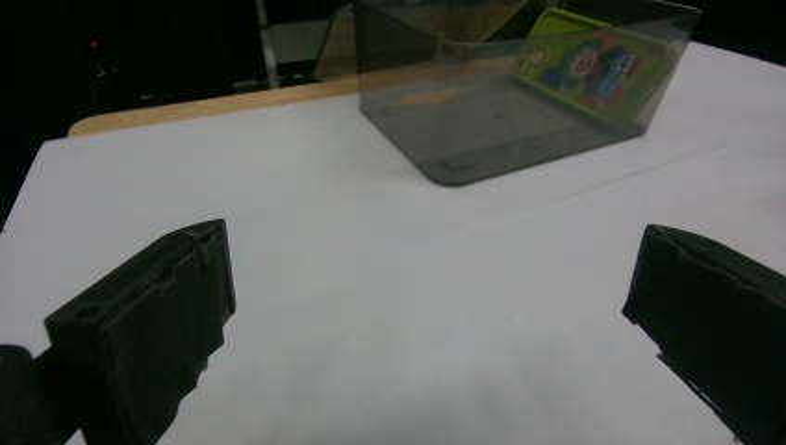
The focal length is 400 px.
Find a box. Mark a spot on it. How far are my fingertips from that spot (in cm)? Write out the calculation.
Where the fingertips would meet: at (427, 249), depth ~ 11.4 cm
Box: at (508, 84), depth ~ 25.6 cm
Forward = object depth - fingertip depth = 25.6 - 11.4 = 14.2 cm
Right of the fingertips ~ 6.4 cm
Down from the fingertips ~ -9.6 cm
Total distance = sqrt(forward**2 + right**2 + down**2) = sqrt(14.2**2 + 6.4**2 + (-9.6)**2) = 18.3 cm
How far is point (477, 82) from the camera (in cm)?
24.5
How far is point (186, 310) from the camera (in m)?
0.070
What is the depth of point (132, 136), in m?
0.346
